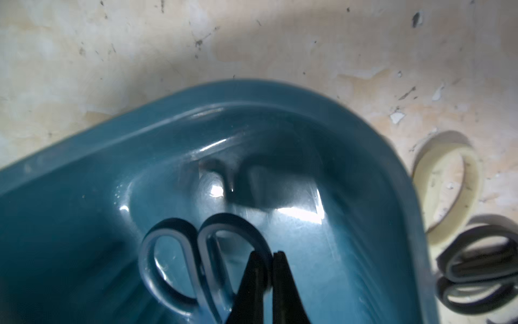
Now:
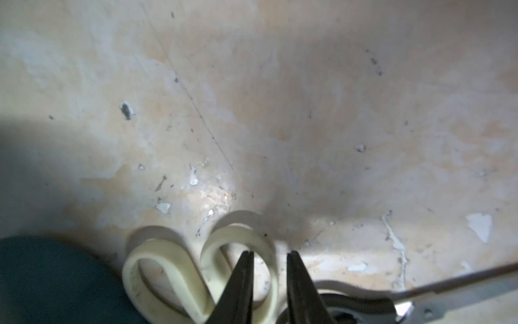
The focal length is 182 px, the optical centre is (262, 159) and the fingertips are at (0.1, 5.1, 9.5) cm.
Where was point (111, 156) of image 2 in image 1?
[379, 58]
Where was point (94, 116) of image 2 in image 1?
[387, 17]
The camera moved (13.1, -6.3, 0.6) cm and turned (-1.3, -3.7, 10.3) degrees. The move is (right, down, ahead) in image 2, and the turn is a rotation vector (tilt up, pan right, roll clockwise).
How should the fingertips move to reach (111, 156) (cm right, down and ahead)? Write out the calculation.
Match in image 1: (379, 58)
Lens distortion: small
Corrected for the turn = (379, 58) rotated by (1.3, 3.7, -10.3) degrees = (376, 26)
Disparity in x = 376 − 111 = 265 px
Pixels from centre = 376 − 262 = 114 px
Depth = (focal length × move right − pixels from centre × move ahead) / disparity = (182 × 13.1 − 114 × 0.6) / 265 = (2384.2 − 68.4) / 265 = 2315.8 / 265 = 8.7 cm
Right of the camera = (x − centre x) × depth / focal length = (111 − 262) × 8.7 / 182 = -7.2 cm
Down from the camera = (y − centre y) × depth / focal length = (156 − 159) × 8.7 / 182 = -0.1 cm
Offset = (right, down, depth) − fingertips = (-7.2, -0.1, 8.7) − (0.1, 5.1, 9.5) = (-7.3, -5.2, -0.8) cm
If I closed now, would that point be between the fingertips? no
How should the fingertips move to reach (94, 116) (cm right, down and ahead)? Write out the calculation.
Match in image 1: (387, 17)
Lens distortion: small
Corrected for the turn = (387, 17) rotated by (1.3, 3.7, -10.3) degrees = (378, -19)
Disparity in x = 378 − 94 = 284 px
Pixels from centre = 378 − 262 = 116 px
Depth = (focal length × move right − pixels from centre × move ahead) / disparity = (182 × 13.1 − 116 × 0.6) / 284 = (2384.2 − 69.6) / 284 = 2314.6 / 284 = 8.2 cm
Right of the camera = (x − centre x) × depth / focal length = (94 − 262) × 8.2 / 182 = -7.6 cm
Down from the camera = (y − centre y) × depth / focal length = (116 − 159) × 8.2 / 182 = -1.9 cm
Offset = (right, down, depth) − fingertips = (-7.6, -1.9, 8.2) − (0.1, 5.1, 9.5) = (-7.7, -7.0, -1.3) cm
If I closed now, would that point be between the fingertips? no
